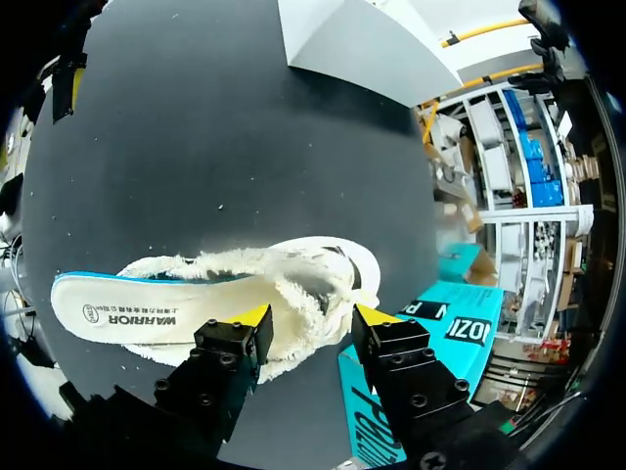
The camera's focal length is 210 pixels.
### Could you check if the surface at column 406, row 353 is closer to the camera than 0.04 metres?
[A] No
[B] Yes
[A]

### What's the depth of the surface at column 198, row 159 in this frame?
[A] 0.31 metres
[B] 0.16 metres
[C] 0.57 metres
[B]

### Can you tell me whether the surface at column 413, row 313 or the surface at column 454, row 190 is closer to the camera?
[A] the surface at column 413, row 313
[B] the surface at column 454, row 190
[A]

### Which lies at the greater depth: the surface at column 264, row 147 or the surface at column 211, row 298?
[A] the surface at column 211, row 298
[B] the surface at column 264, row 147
[B]

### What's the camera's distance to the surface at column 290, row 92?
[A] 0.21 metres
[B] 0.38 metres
[A]

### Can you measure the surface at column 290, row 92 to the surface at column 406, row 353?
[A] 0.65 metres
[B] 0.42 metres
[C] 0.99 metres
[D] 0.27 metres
[D]

